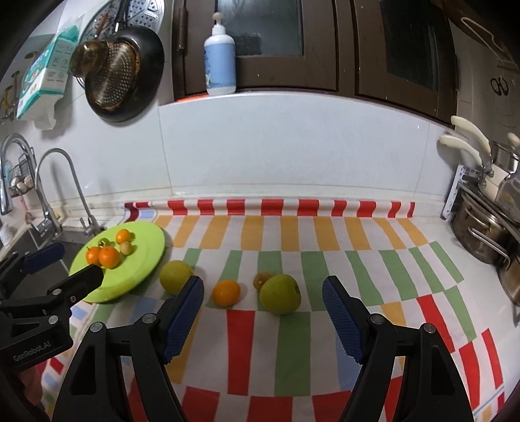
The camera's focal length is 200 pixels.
> Should a gripper that must stay clear of the orange near x=226, y=292 avoid moving left from the faucet near x=93, y=229, as seen by the camera?
A. yes
B. no
B
> Applying a synthetic depth-of-field filter focused right near the lens, which would lose more detail, the faucet near x=93, y=229 or the orange near x=226, y=292?
A. the orange
B. the faucet
B
> Sorting the image centre and the faucet near x=93, y=229 by x descending, which comes first, the centre or the object?
A. the object
B. the centre
B
> When rendering a z-buffer whose values increase with distance from the camera, which has the smaller value, the orange near x=226, y=292 or the faucet near x=93, y=229?
A. the orange
B. the faucet
A
